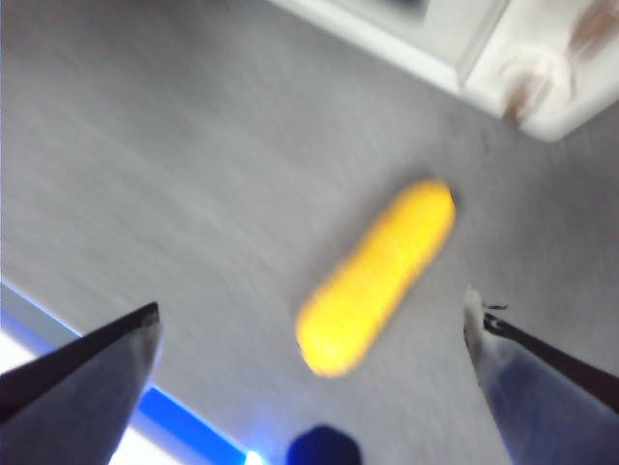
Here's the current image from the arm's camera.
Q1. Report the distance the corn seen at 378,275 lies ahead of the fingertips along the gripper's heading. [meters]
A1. about 0.113 meters

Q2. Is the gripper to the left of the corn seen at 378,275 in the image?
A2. yep

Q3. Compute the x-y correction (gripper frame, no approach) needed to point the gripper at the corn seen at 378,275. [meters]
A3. 0.036 meters right, 0.044 meters down

